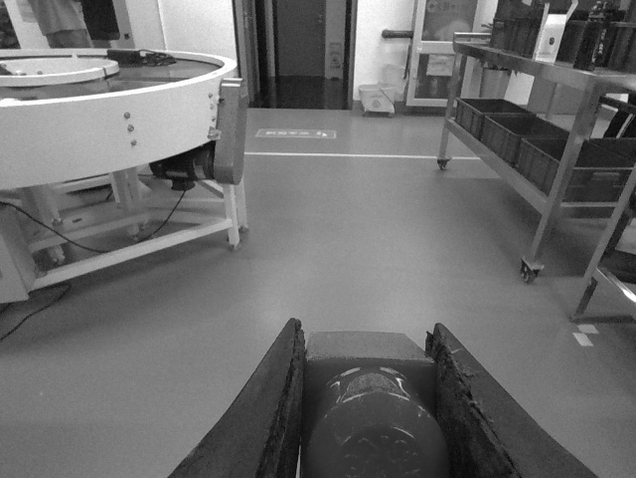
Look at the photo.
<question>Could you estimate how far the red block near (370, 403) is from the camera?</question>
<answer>That's 0.075 metres.</answer>
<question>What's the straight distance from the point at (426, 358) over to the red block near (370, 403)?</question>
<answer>My estimate is 0.026 metres.</answer>
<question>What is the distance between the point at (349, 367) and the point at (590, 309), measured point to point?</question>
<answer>Close to 2.037 metres.</answer>
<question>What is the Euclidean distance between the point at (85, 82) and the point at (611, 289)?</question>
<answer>approx 2.268 metres</answer>
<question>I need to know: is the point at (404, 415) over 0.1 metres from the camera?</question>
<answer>no</answer>
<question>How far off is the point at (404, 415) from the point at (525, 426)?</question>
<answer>My estimate is 0.020 metres.</answer>
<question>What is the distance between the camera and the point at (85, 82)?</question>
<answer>Depth: 1.729 metres.</answer>
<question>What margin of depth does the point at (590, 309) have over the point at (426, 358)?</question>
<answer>1.642 metres behind.</answer>
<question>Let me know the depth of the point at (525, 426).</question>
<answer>Roughly 0.066 metres from the viewpoint.</answer>
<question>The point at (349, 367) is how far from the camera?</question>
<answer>0.088 metres from the camera.</answer>
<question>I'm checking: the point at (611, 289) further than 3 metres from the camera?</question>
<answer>no</answer>
